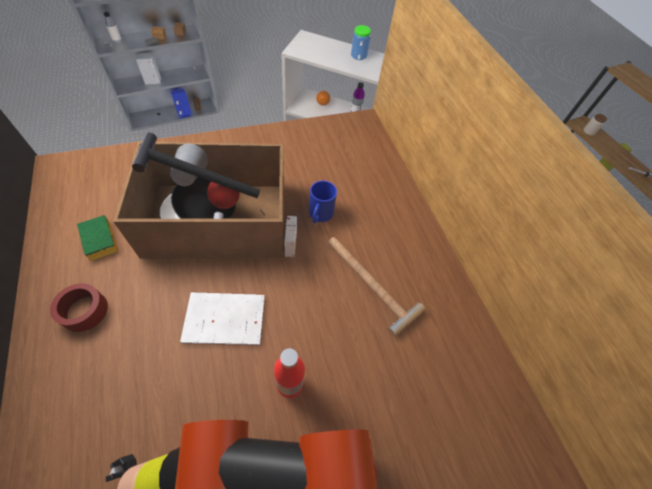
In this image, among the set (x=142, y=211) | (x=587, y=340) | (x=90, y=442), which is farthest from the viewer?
(x=142, y=211)

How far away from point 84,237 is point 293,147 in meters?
0.671

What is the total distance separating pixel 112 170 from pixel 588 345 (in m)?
1.300

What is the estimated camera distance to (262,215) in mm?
1065

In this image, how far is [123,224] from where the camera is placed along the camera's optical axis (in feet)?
2.726

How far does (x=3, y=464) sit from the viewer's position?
706 mm

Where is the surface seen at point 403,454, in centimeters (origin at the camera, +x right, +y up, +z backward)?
(16.3, -44.5, -76.8)

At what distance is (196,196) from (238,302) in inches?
13.21

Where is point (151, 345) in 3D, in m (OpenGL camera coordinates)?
(-0.407, -0.237, -0.846)

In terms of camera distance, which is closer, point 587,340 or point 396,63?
point 587,340

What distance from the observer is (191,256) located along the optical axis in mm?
966

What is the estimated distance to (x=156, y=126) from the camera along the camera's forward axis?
2.570 m

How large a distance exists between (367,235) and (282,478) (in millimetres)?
705

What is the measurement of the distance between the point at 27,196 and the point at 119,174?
0.796ft

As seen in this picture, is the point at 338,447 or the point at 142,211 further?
the point at 142,211

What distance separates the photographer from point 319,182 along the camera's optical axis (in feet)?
3.381

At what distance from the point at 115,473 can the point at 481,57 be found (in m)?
1.063

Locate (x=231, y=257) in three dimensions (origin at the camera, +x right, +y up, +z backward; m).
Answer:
(-0.258, -0.037, -0.986)

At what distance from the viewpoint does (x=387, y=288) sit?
0.973 metres

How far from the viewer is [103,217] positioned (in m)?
0.983

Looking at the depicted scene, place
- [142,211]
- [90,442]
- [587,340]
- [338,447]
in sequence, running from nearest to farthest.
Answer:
[338,447]
[587,340]
[90,442]
[142,211]

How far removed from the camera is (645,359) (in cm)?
58.7
